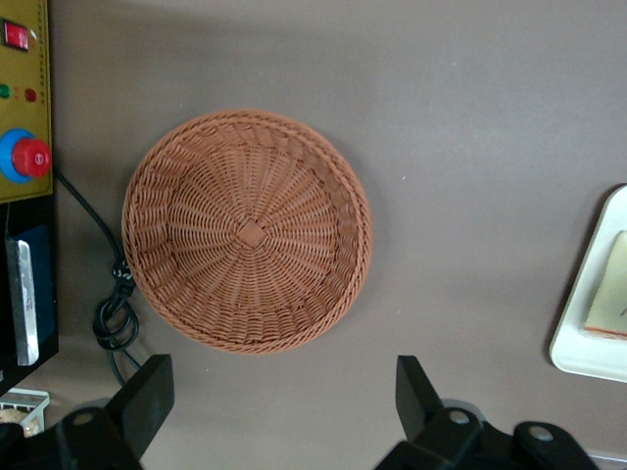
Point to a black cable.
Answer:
(115, 313)

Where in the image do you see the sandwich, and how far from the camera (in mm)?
(609,299), 493 mm

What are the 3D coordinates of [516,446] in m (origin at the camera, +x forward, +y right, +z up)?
(0.096, 0.051, -0.052)

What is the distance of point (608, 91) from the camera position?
1.442 feet

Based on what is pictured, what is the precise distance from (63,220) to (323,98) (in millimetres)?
375

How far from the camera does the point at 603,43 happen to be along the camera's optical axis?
0.43 meters

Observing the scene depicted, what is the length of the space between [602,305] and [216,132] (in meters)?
0.54

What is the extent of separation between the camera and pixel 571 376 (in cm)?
53.5

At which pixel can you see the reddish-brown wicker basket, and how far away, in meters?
(248, 229), 0.474 meters

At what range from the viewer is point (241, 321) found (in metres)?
0.49

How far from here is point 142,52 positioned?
17.49 inches

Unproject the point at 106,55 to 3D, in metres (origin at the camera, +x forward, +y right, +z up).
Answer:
(0.446, -0.248, 0.219)

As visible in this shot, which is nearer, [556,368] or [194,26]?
[194,26]

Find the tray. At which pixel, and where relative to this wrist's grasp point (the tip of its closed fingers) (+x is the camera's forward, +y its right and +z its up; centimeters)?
(585, 348), offset (35.4, 38.1, -9.6)

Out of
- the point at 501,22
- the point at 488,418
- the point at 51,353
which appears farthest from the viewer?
the point at 488,418

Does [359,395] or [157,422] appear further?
[359,395]

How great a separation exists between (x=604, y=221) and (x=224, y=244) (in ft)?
1.57

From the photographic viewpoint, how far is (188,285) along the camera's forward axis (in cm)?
49.6

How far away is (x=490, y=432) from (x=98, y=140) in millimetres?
518

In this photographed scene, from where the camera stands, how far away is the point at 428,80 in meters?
0.44

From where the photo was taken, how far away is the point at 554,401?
0.55 meters
